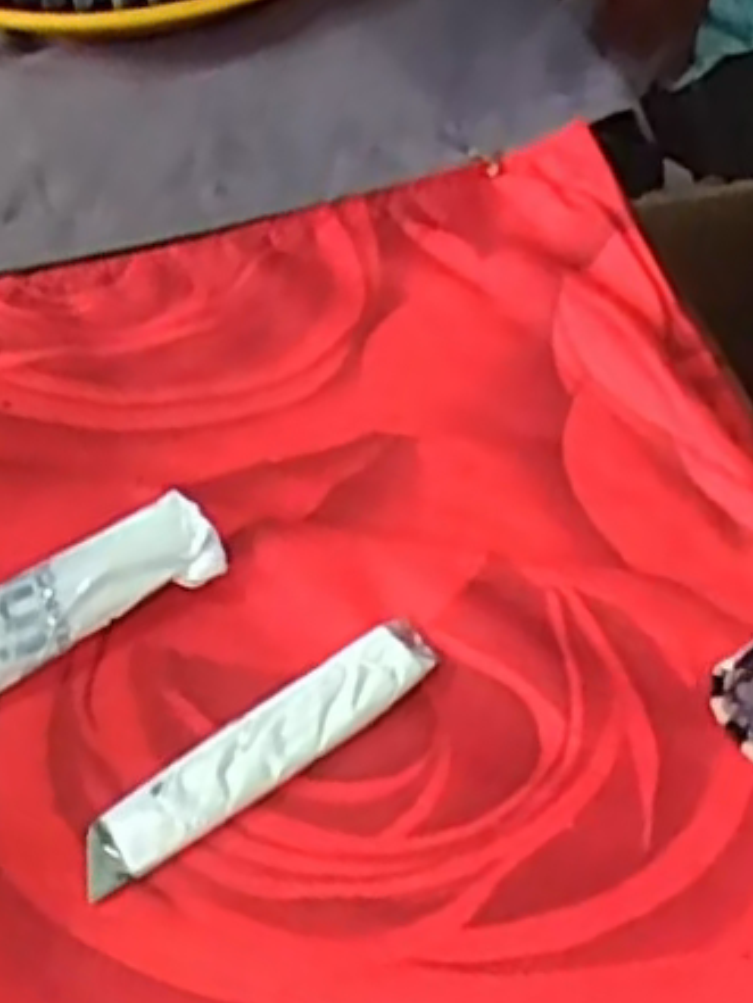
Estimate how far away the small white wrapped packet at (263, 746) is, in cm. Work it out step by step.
Edge pixels: (85, 869), (426, 642)
True size ~ 10.6 cm
Size in the image = sqrt((426 - 85)**2 + (869 - 642)**2) = 410 px
Focal length ~ 1300 px
Depth = focal length * true size / size in the image = 1300 * 10.6 / 410 = 33.6 cm
